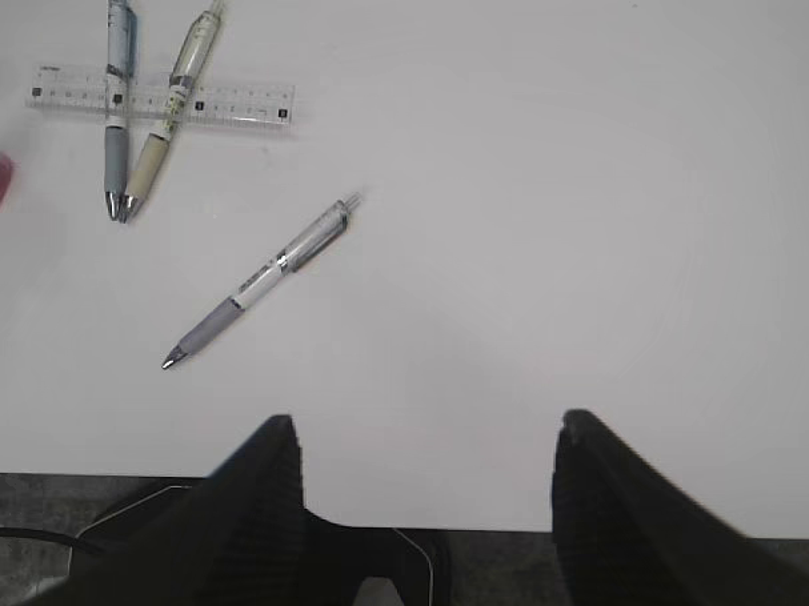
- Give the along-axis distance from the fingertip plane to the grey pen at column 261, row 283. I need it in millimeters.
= 247
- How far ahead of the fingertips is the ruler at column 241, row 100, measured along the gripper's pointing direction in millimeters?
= 307
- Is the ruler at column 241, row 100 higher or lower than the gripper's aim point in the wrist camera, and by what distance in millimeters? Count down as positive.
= -16
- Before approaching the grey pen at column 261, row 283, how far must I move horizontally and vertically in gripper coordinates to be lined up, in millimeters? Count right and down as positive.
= (-88, 76)
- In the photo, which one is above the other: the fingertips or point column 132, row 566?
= the fingertips
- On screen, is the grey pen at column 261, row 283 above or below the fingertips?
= above
